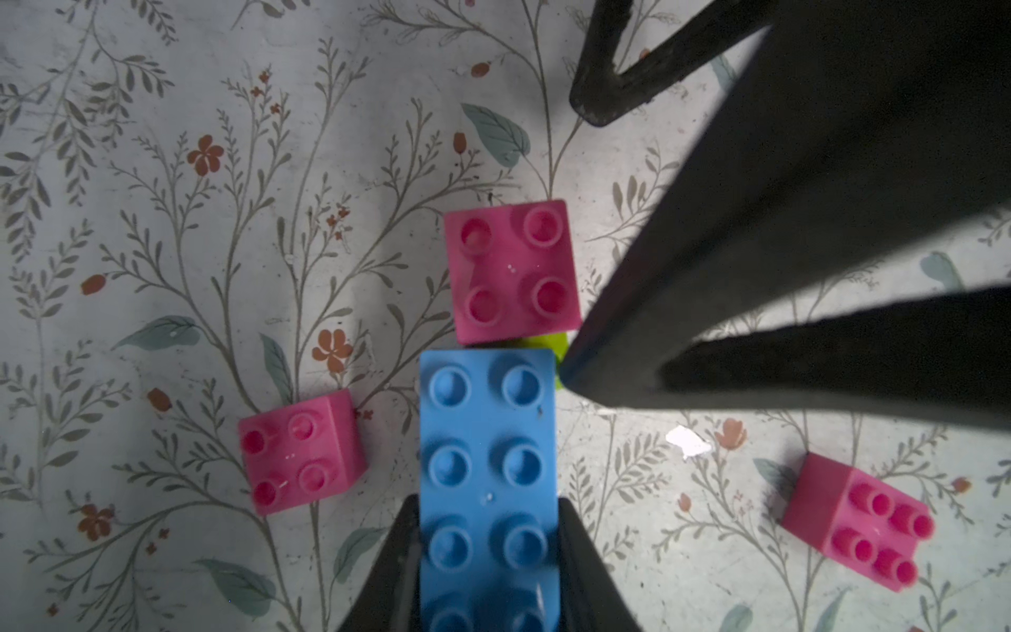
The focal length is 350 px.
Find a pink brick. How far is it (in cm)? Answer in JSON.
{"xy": [512, 272], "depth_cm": 8.7}
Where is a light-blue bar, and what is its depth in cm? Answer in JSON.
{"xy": [486, 464], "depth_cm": 8.1}
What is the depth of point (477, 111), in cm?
15.0
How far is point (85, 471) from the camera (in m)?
0.135
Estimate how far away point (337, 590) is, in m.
0.137
